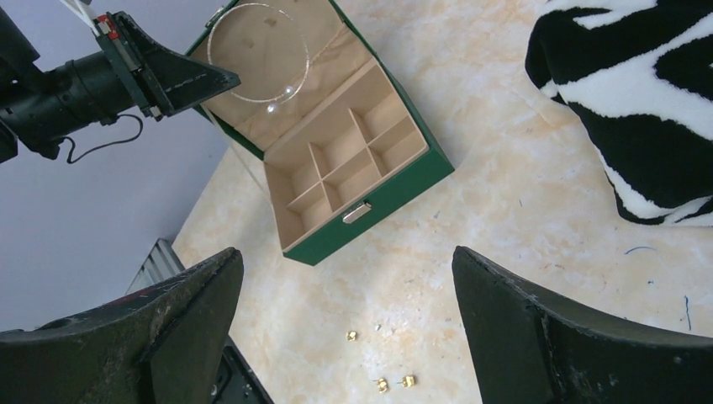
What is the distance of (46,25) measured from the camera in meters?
0.552

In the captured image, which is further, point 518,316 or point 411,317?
point 411,317

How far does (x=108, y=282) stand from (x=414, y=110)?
0.732m

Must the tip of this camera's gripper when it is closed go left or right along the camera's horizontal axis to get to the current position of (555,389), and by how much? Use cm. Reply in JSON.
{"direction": "right", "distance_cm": 4.5}

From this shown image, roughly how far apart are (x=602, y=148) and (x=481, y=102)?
0.169 m

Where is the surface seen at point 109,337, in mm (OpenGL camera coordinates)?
(-46, -25, -67)

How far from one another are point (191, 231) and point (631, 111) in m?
0.717

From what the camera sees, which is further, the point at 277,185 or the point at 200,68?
the point at 277,185

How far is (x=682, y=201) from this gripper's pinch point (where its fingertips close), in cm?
24.9

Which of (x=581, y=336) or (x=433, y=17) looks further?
(x=433, y=17)

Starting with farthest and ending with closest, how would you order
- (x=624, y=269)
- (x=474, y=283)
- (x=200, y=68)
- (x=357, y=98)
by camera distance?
(x=357, y=98) → (x=200, y=68) → (x=624, y=269) → (x=474, y=283)

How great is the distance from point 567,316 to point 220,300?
0.102 m

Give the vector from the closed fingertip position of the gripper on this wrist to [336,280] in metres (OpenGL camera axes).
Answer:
(-0.022, -0.078, -0.323)

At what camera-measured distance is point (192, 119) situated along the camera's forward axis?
0.743 meters

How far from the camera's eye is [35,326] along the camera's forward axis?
27.89 inches

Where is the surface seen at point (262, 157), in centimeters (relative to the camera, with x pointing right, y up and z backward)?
(-14.3, 7.1, -55.5)

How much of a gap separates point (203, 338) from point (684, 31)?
367 millimetres

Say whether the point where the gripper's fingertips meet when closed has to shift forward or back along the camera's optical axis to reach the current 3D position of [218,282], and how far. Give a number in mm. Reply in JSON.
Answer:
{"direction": "back", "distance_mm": 29}

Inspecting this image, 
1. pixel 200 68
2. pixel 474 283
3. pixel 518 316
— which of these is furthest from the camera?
pixel 200 68

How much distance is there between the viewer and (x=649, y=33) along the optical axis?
0.908 feet

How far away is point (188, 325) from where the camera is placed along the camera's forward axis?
3.87 inches

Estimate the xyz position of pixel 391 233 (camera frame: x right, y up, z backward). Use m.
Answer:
(0.043, -0.036, -0.448)

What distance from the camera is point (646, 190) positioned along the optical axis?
0.849 feet

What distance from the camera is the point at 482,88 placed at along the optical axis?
442mm

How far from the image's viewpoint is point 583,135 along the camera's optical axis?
355mm

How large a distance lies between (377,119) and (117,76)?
1.038ft

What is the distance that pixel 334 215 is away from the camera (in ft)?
1.406
